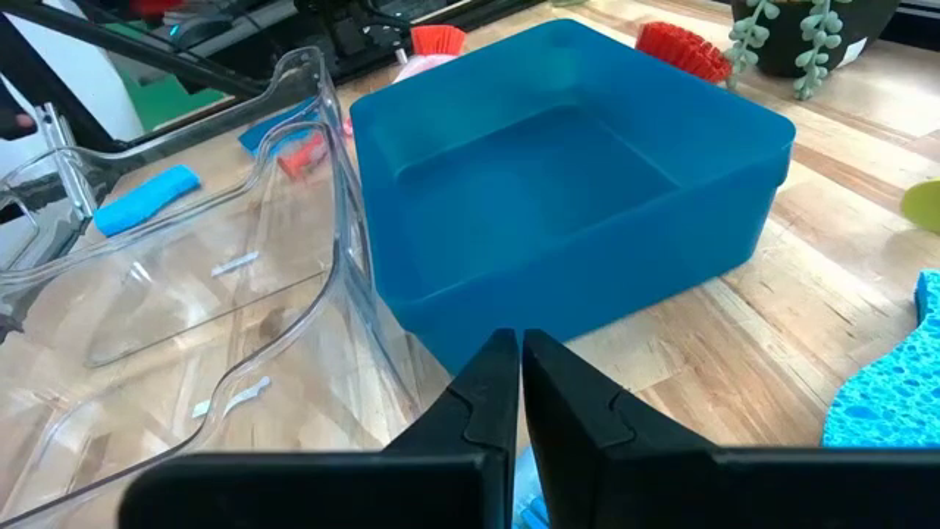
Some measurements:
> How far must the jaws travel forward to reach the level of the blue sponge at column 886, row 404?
4.0 cm
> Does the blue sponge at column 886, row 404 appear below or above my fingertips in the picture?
below
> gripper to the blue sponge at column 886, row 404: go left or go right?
right
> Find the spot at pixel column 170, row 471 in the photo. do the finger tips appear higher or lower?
higher
